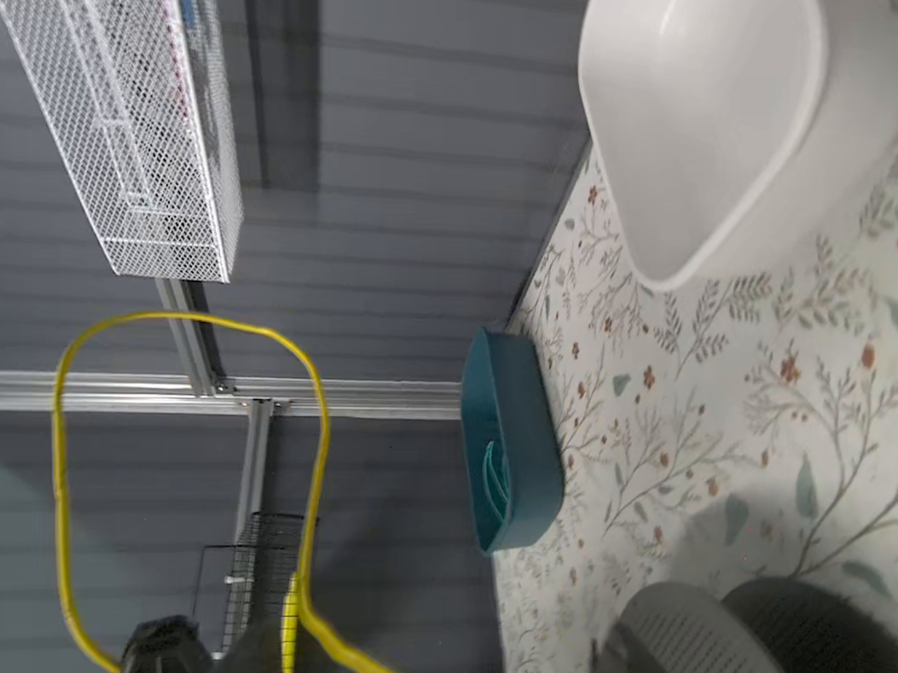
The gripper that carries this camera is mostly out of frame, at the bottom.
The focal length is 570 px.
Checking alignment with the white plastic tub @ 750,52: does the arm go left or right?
Right.
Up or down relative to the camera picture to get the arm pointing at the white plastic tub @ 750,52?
Up.
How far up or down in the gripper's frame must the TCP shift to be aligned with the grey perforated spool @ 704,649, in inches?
Down 6.3 inches.
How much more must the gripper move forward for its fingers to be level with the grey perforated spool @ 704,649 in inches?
~4.5 inches.
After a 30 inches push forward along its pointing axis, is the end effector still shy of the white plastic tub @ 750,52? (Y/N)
N.
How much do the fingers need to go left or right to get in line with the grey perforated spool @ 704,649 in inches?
Right 5.0 inches.
